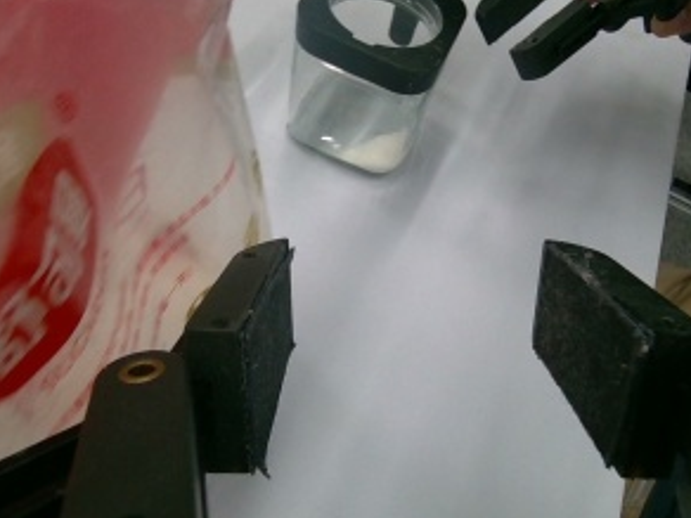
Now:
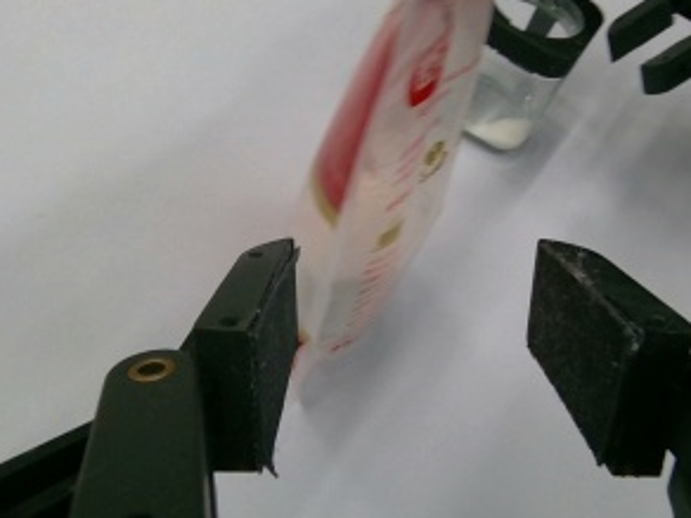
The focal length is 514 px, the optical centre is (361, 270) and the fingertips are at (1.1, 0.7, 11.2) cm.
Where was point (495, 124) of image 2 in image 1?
[368, 144]
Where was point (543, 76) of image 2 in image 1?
[404, 94]
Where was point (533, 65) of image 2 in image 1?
[390, 83]
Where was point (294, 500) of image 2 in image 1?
out of view
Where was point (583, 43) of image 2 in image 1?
[445, 43]
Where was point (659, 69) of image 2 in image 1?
[530, 54]
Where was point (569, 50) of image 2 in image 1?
[427, 61]
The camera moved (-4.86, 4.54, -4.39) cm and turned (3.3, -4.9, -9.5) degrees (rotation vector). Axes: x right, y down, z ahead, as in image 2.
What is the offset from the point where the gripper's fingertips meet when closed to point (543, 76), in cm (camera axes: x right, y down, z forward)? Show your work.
Same point in image 1: (404, 94)
Lens distortion: small
Without the rotation = (404, 94) rotated by (-3.3, 4.9, 9.5) degrees = (473, 137)
Parallax in x = 473 − 543 = -70 px
Pixels from centre = 473 − 361 = 112 px
Depth = (focal length × move right − pixels from centre × move ahead) / parallax = (514 × (-4.86) − 112 × (-4.39)) / (-70) = (-2498.04 − (-491.68)) / (-70) = -2006.36 / (-70) = 28.7 cm
Right of the camera = (x − centre x) × depth / focal length = (543 − 361) × 28.7 / 514 = 10.2 cm
Down from the camera = (y − centre y) × depth / focal length = (76 − 270) × 28.7 / 514 = -10.8 cm
Offset = (right, down, depth) − fingertips = (10.2, -10.8, 28.7) − (1.1, 0.7, 11.2) = (9.1, -11.5, 17.5) cm
Between the fingers? no
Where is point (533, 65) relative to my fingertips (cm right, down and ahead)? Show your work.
Same point in image 1: (390, 83)
Lens distortion: small
Without the rotation = (390, 83) rotated by (-3.3, 4.9, 9.5) degrees = (461, 125)
Parallax in x = 461 − 533 = -72 px
Pixels from centre = 461 − 361 = 100 px
Depth = (focal length × move right − pixels from centre × move ahead) / parallax = (514 × (-4.86) − 100 × (-4.39)) / (-72) = (-2498.04 − (-439)) / (-72) = -2059.04 / (-72) = 28.6 cm
Right of the camera ≈ 9.6 cm
Down from the camera ≈ -11.6 cm
Offset = (right, down, depth) − fingertips = (9.6, -11.6, 28.6) − (1.1, 0.7, 11.2) = (8.5, -12.3, 17.4) cm
Between the fingers? no
